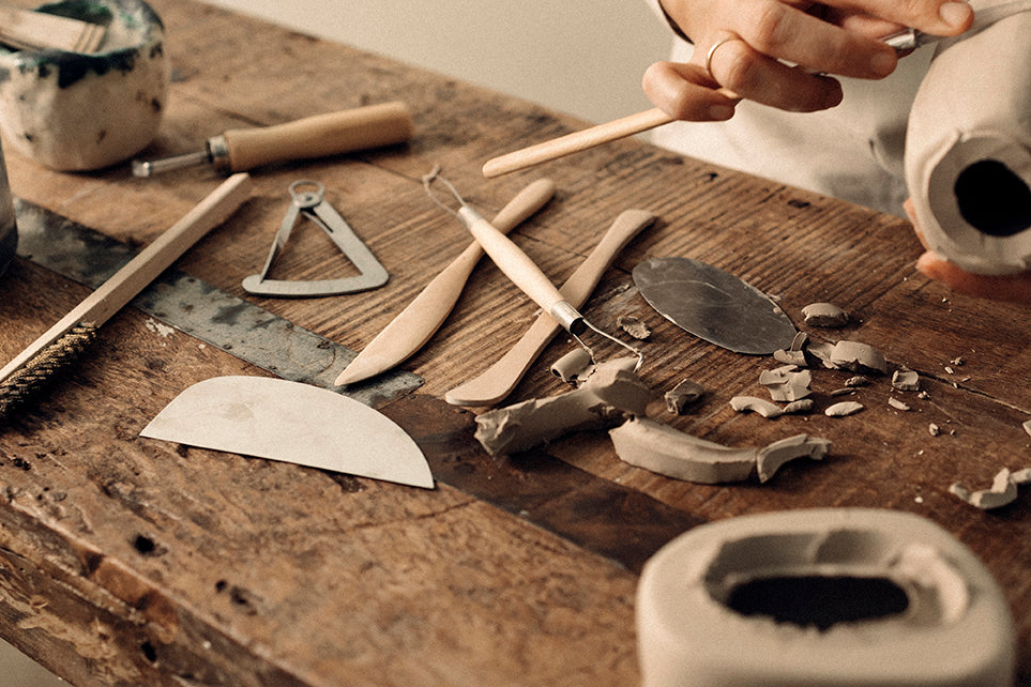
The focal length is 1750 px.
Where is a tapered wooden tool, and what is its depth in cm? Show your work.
Pixel: (437, 296)
Edges: (342, 387), (549, 181)
Size in pixels = √((549 − 342)² + (387 − 181)²) = 292 px
Actual size ≈ 11.8 cm
Distance = focal length × actual size / size in pixels = 1750 × 11.8 / 292 = 70.7 cm
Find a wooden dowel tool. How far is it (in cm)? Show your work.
Pixel: (577, 141)
Edges: (484, 170), (668, 115)
Size in pixels = √((668 − 484)² + (170 − 115)²) = 192 px
Actual size ≈ 8.4 cm
Distance = focal length × actual size / size in pixels = 1750 × 8.4 / 192 = 76.6 cm
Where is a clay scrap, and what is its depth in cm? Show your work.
Pixel: (707, 453)
Edges: (613, 446), (820, 460)
Size in pixels = √((820 − 613)² + (460 − 446)²) = 207 px
Actual size ≈ 7.3 cm
Distance = focal length × actual size / size in pixels = 1750 × 7.3 / 207 = 61.7 cm
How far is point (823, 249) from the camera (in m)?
0.75
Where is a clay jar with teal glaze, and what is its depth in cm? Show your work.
Pixel: (82, 88)
Edges: (3, 131), (164, 43)
Size in pixels = √((164 − 3)² + (131 − 43)²) = 183 px
Actual size ≈ 8.6 cm
Distance = focal length × actual size / size in pixels = 1750 × 8.6 / 183 = 82.2 cm
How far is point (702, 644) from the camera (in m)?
0.49
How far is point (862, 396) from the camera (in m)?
0.66
